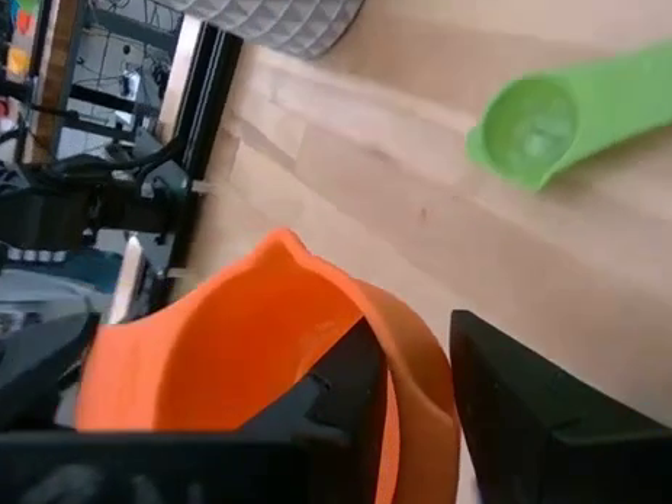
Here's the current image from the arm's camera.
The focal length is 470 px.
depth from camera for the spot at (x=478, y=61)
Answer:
About 262mm
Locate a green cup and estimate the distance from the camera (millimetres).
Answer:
(x=617, y=96), 182mm
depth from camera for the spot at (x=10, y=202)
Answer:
About 444mm
